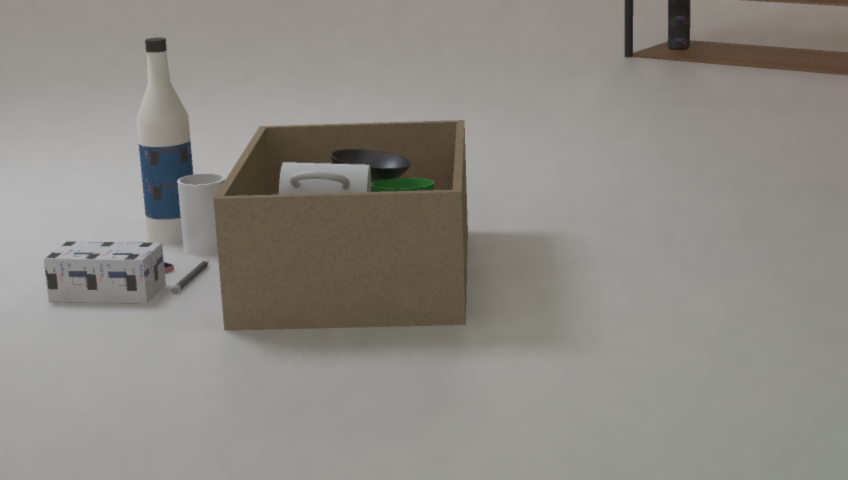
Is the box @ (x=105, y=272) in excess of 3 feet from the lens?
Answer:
Yes.
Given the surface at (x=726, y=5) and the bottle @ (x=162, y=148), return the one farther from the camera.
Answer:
surface at (x=726, y=5)
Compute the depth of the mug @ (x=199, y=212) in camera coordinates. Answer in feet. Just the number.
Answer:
7.0
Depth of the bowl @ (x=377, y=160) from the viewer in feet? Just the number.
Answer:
6.9
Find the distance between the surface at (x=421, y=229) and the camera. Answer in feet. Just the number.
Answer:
6.0
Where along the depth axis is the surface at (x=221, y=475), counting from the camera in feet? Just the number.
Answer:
4.8
